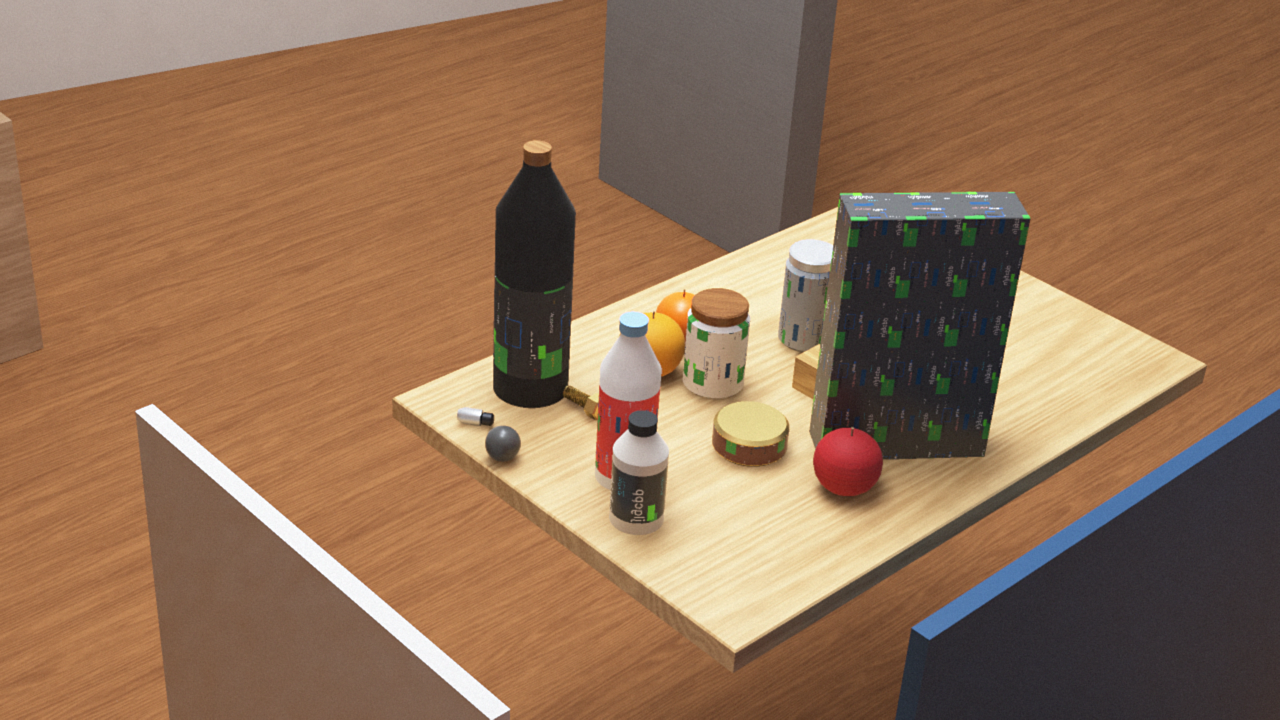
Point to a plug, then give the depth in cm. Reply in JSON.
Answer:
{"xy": [475, 417], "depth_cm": 209.8}

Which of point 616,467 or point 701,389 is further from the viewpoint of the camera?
point 701,389

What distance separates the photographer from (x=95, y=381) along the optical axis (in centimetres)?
331.1

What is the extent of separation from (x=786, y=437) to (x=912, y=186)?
7.009 feet

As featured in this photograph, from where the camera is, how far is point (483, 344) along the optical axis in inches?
137.11

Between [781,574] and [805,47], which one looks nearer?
[781,574]

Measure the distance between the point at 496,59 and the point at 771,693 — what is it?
2.252 metres

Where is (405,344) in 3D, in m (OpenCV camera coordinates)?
(-0.434, -0.029, 3.468)

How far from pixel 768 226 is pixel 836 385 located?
169.5cm

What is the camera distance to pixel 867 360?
6.628 feet

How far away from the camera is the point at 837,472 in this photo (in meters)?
1.999

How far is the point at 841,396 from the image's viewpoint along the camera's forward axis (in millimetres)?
2042

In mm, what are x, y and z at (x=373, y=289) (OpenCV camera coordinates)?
(-516, -136, 3625)

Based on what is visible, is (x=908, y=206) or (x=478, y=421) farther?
(x=478, y=421)

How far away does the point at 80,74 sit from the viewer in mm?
4288

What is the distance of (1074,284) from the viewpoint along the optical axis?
379.3 centimetres

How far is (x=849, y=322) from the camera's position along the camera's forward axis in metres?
1.990

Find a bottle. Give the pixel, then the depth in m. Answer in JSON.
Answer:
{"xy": [639, 476], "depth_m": 1.919}

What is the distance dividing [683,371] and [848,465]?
0.280 m
